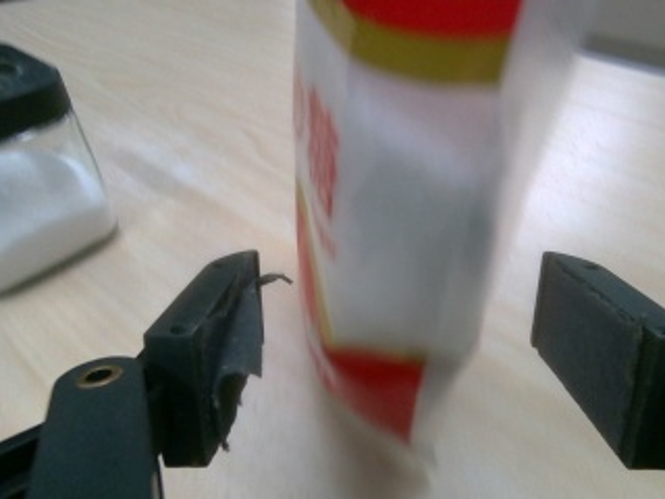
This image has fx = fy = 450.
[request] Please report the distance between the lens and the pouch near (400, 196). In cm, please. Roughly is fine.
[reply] ~8 cm
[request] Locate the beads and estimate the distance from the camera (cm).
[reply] The camera can't see the beads from here.
